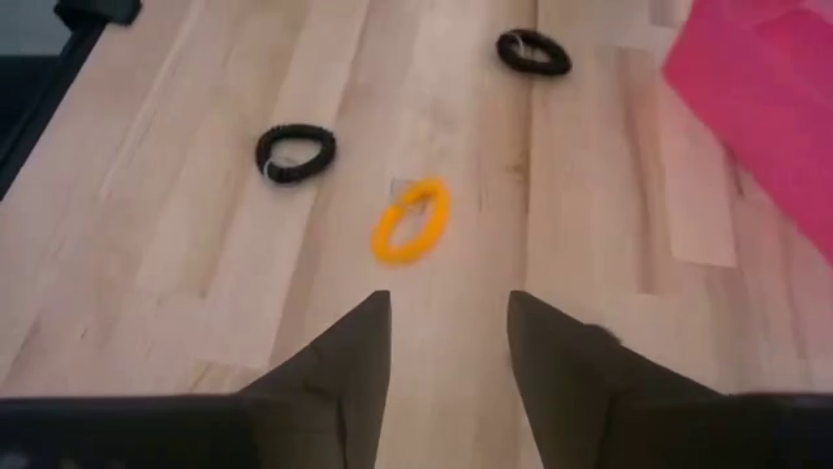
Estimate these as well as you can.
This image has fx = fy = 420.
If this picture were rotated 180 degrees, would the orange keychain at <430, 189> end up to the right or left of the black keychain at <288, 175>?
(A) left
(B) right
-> A
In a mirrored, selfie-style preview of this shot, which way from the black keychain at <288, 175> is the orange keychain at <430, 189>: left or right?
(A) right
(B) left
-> B
